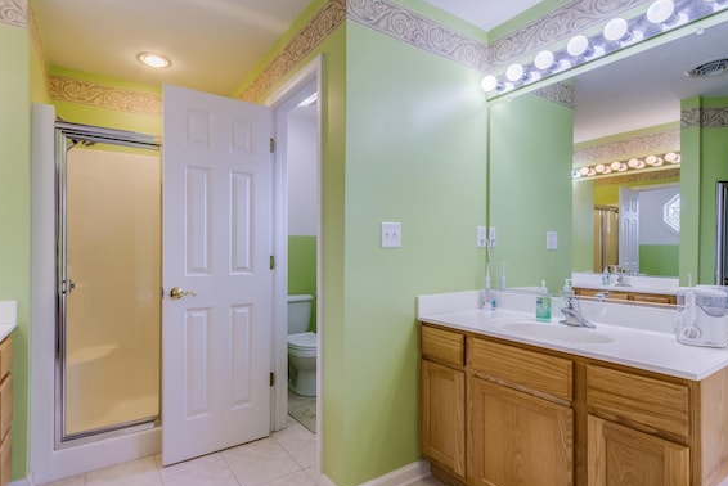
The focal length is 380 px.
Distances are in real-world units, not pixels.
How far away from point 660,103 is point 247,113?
6.67ft

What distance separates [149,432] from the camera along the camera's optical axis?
2090mm

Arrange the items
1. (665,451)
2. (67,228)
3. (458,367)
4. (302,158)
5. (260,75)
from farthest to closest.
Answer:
(302,158) → (260,75) → (67,228) → (458,367) → (665,451)

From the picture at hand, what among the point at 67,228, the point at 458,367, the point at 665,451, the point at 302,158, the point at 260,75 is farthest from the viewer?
the point at 302,158

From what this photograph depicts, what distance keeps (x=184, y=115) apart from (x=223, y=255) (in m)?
0.79

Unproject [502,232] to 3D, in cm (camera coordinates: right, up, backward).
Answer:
(78, 6, -220)

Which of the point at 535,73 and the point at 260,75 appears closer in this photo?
the point at 535,73

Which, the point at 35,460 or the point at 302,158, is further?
the point at 302,158

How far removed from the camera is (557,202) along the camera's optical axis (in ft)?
6.81

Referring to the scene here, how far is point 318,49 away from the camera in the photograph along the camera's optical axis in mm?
1886

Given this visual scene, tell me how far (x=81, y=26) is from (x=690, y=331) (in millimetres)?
3141

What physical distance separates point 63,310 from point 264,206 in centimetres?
118

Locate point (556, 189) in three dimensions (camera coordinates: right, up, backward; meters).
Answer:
(1.01, 0.28, -2.08)

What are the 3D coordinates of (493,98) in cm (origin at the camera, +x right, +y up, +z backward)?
(72, 81, -222)

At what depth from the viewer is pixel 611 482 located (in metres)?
1.21

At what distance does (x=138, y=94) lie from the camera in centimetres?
284

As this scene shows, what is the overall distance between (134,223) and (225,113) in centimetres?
92

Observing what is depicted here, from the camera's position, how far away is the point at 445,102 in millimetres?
2049

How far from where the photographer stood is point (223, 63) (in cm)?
255

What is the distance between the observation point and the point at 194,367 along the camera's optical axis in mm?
2065

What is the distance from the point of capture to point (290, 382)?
3.16 metres

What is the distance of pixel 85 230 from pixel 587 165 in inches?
108
